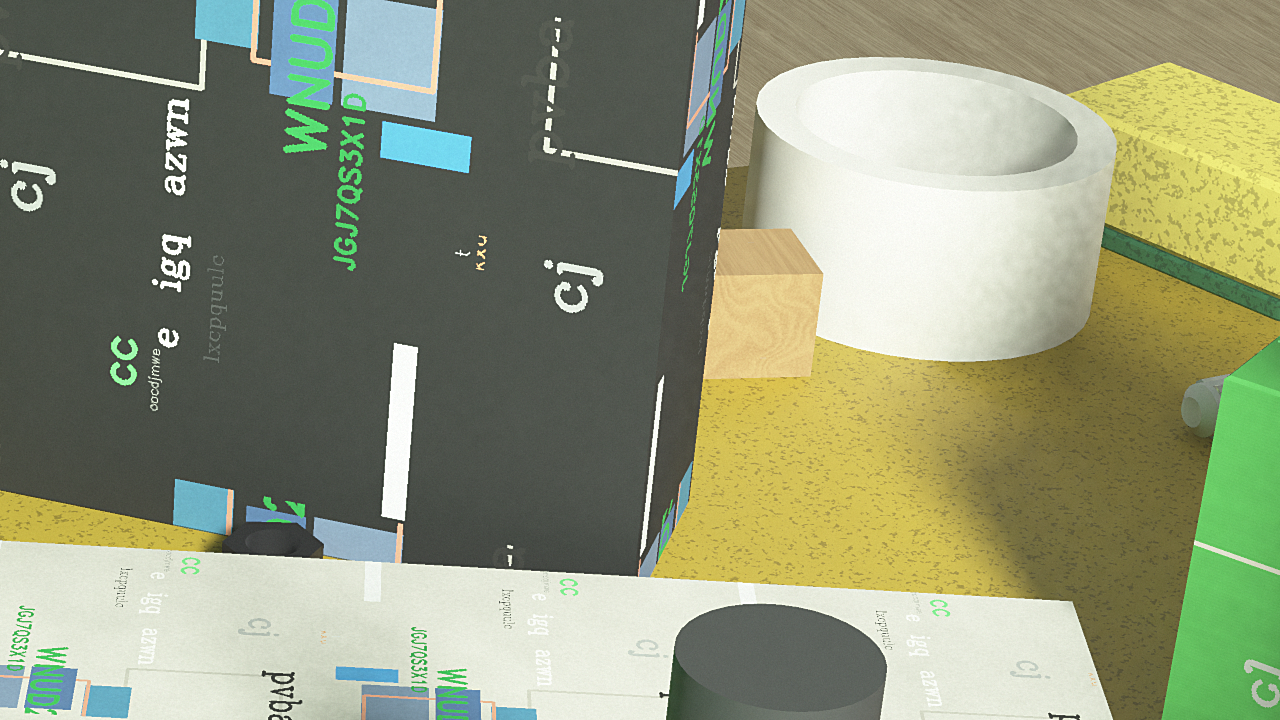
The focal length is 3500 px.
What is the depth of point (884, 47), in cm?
375.2
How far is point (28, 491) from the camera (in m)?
0.796
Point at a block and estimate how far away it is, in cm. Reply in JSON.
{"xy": [762, 306], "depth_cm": 88.4}
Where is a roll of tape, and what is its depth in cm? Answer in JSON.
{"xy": [928, 229], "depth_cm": 89.7}
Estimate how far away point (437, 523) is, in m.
0.774
